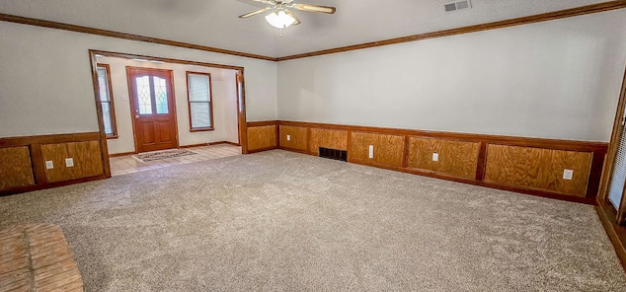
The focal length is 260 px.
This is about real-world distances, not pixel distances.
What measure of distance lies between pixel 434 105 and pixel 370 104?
1.14 m

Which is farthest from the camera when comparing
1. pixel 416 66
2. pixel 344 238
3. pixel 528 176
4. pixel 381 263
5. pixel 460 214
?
pixel 416 66

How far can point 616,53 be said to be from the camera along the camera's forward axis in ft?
9.44

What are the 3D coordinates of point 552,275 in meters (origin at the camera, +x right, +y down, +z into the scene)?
(1.67, 0.90, 1.83)

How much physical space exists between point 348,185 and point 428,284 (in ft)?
6.85

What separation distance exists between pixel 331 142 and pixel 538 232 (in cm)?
366

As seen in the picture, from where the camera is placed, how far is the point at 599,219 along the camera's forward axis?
8.86 feet

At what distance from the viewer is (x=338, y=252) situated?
2107 mm

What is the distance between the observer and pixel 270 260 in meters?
1.98

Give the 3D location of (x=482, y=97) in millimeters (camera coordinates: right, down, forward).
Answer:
(2398, -692, 3717)

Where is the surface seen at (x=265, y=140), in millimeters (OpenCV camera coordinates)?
(-1178, -133, 6437)

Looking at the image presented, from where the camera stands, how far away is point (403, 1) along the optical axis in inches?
137

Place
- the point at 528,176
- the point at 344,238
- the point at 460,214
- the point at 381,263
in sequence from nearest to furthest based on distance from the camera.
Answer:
1. the point at 381,263
2. the point at 344,238
3. the point at 460,214
4. the point at 528,176

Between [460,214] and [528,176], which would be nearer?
[460,214]

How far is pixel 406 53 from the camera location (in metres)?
4.35

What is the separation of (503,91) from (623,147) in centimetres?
129

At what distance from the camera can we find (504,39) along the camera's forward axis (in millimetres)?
3473

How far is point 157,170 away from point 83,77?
176 cm

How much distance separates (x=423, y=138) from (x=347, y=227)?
2.47 metres

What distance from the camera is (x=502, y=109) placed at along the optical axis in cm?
358

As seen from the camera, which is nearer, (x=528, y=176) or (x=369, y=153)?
(x=528, y=176)

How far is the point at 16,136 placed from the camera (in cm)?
340
